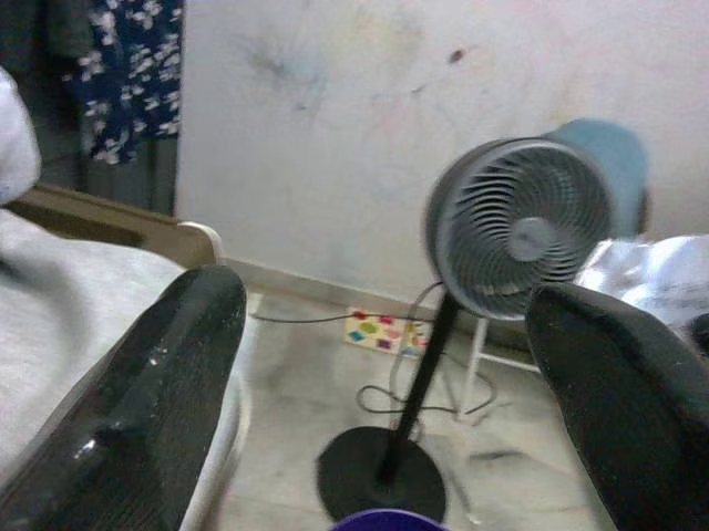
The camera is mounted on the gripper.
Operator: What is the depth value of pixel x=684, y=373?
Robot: Pixel x=684, y=373 sits about 63 mm away.
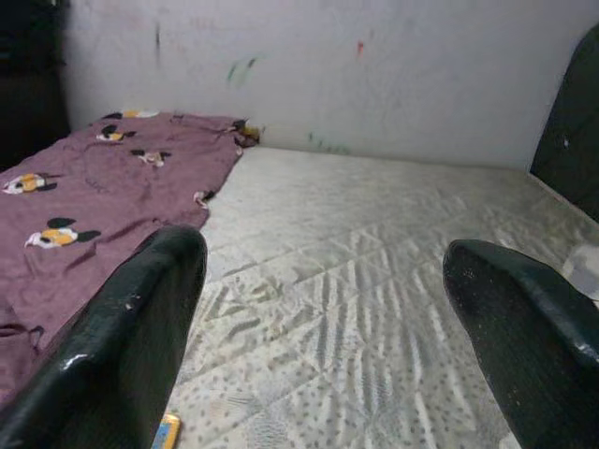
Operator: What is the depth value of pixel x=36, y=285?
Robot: Pixel x=36, y=285 sits about 659 mm away.
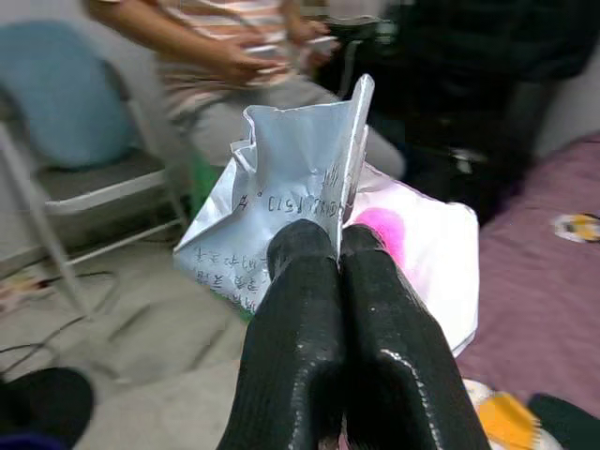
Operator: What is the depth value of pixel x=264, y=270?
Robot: Pixel x=264, y=270 sits about 129 mm away.
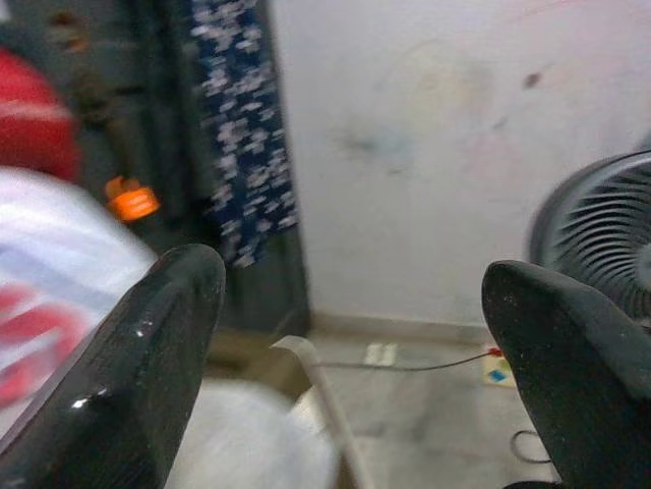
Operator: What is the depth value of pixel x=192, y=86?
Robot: Pixel x=192, y=86 sits about 839 mm away.
